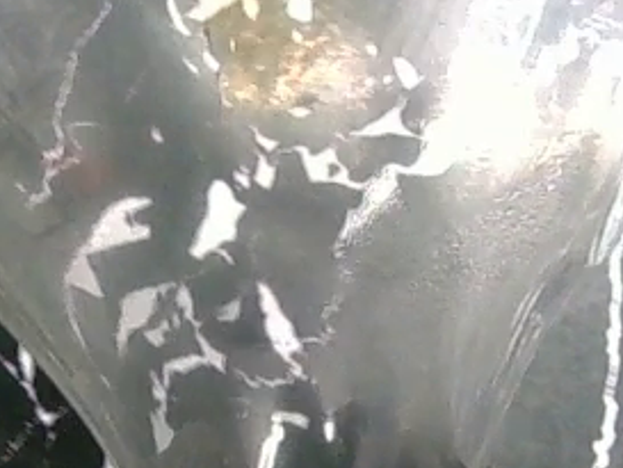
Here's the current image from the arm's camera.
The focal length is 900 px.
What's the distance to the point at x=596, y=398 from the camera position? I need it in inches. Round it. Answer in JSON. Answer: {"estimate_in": 6}
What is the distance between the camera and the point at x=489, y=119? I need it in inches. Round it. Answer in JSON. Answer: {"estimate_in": 6}
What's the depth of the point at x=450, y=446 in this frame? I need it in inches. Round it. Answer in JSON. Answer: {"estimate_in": 6}
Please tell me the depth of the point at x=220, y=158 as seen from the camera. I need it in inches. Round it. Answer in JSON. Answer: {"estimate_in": 6}
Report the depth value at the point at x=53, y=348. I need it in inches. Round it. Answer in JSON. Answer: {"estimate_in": 6}
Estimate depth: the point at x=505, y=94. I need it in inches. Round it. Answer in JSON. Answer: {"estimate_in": 6}
